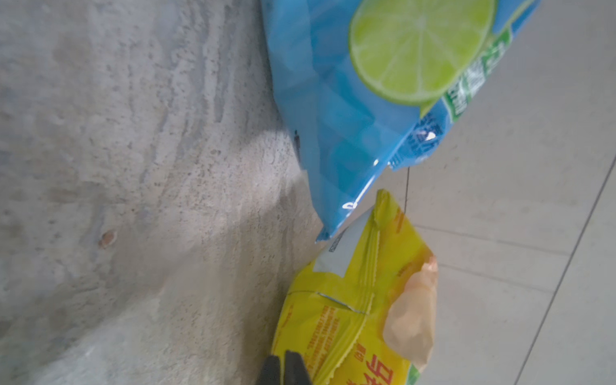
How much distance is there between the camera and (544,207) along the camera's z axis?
220mm

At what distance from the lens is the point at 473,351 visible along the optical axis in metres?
0.304

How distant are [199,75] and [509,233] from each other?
258 mm

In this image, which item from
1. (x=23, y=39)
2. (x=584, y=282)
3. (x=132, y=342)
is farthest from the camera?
(x=584, y=282)

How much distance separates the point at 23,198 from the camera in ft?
0.209

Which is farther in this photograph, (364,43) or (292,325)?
(292,325)

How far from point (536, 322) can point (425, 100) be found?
10.64 inches

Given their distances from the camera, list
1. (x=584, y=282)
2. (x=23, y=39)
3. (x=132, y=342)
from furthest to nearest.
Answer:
(x=584, y=282) → (x=132, y=342) → (x=23, y=39)

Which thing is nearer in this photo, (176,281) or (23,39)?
(23,39)

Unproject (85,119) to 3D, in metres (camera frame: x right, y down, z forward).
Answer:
(-0.064, -0.020, 0.074)

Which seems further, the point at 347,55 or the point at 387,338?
the point at 387,338

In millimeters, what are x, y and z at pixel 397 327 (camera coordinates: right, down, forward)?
(42, 61, 132)

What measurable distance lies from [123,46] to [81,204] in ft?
0.153

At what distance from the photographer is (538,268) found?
0.239 m

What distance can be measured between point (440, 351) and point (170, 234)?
13.64 inches

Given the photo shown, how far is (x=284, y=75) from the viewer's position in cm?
11.2

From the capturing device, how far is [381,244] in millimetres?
153

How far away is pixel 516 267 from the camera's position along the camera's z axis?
0.248 meters

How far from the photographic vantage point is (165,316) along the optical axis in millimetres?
103

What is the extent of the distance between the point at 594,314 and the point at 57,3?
363 mm

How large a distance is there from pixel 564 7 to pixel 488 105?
0.184 ft

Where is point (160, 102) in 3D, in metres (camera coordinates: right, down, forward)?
(-0.052, -0.029, 0.093)

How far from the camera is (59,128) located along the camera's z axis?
0.069 m
